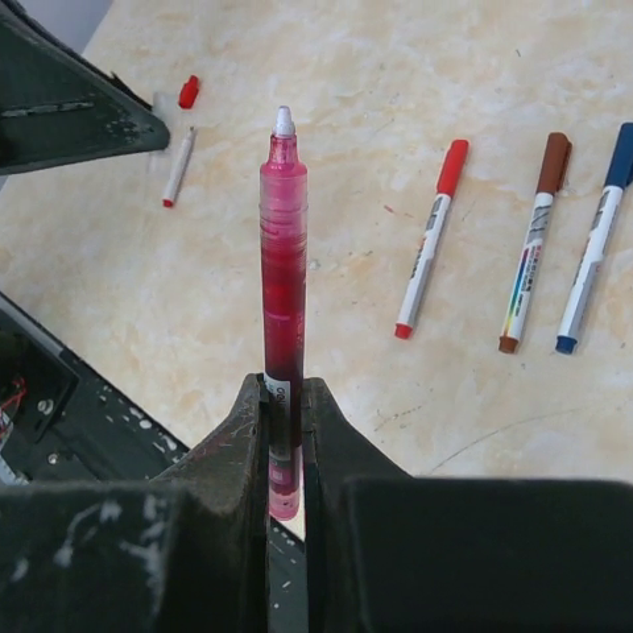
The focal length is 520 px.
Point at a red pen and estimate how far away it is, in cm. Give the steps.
Position in the image: (455, 158)
Edge pixels: (400, 336), (461, 139)
Size in the image = √((461 − 400)² + (336 − 139)²) = 206 px
True size ≈ 14.0 cm
Depth = focal length × true size / size in the image = 520 × 14.0 / 206 = 35.3 cm
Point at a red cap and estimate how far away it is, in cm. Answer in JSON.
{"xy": [189, 95], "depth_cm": 52.0}
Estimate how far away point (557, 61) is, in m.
0.342
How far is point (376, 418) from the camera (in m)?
0.323
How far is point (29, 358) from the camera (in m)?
0.504
